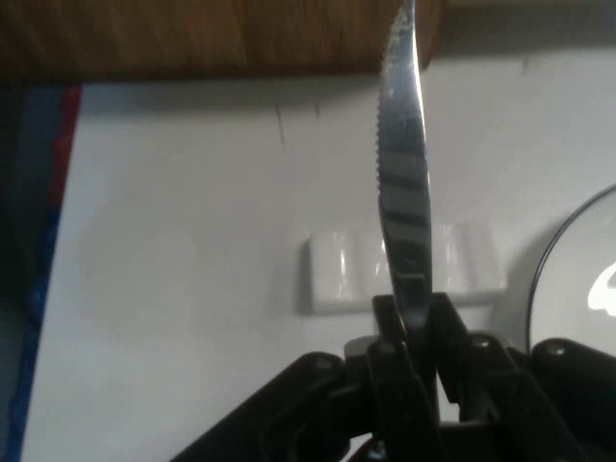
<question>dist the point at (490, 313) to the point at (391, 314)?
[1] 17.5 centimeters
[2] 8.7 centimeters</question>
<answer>1</answer>
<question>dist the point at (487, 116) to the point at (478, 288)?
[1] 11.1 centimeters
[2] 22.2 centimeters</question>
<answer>1</answer>
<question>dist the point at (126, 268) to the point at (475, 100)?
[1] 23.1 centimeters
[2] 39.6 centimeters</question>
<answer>1</answer>
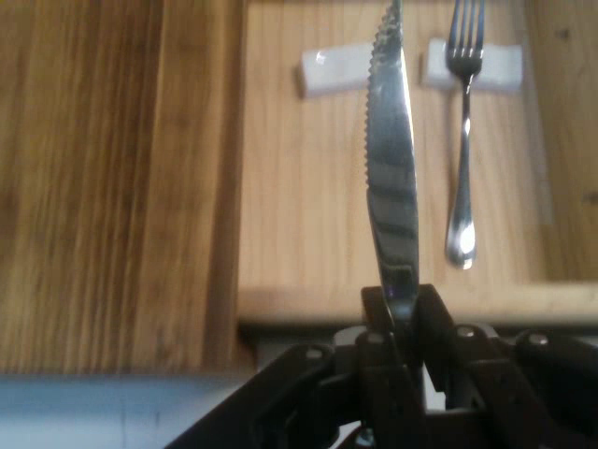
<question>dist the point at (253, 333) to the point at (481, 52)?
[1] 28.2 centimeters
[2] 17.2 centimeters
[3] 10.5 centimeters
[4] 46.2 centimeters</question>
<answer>1</answer>
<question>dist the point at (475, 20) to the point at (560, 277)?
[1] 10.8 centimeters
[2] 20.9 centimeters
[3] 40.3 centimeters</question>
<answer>2</answer>
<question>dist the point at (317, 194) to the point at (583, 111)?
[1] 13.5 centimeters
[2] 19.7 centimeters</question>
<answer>2</answer>
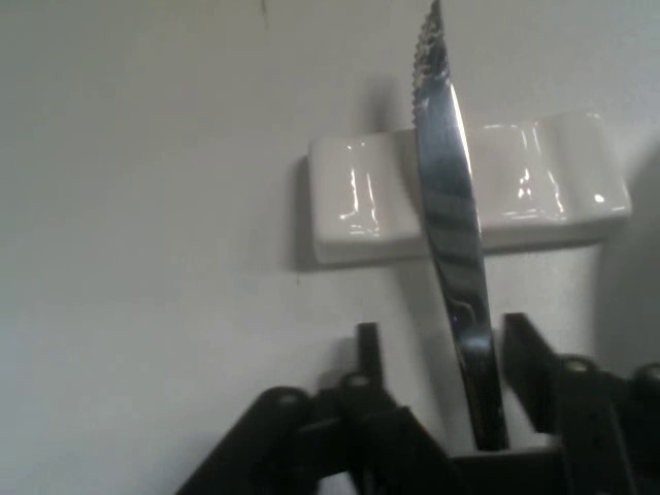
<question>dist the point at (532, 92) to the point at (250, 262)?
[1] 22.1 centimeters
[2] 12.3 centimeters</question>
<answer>2</answer>
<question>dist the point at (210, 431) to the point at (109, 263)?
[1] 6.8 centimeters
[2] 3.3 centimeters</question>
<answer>1</answer>
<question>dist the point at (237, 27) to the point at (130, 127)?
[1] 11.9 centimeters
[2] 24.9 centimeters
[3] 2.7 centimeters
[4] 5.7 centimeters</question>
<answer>4</answer>
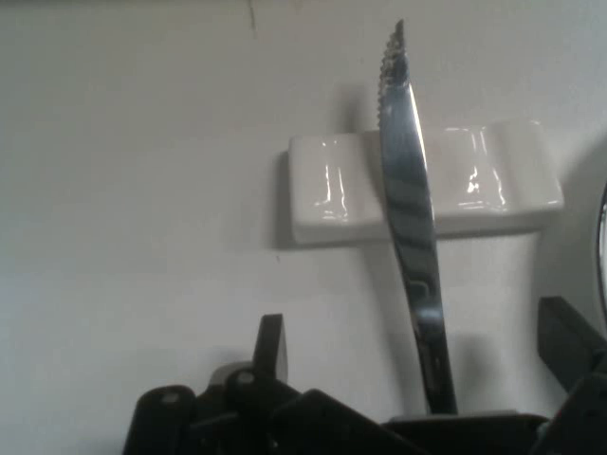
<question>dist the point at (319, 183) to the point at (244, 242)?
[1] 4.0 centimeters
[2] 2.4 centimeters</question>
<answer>1</answer>
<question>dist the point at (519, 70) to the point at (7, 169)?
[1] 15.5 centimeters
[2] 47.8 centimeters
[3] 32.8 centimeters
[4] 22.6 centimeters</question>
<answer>4</answer>
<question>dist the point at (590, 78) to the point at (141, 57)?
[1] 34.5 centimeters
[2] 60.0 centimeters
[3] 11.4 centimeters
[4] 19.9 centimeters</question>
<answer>4</answer>
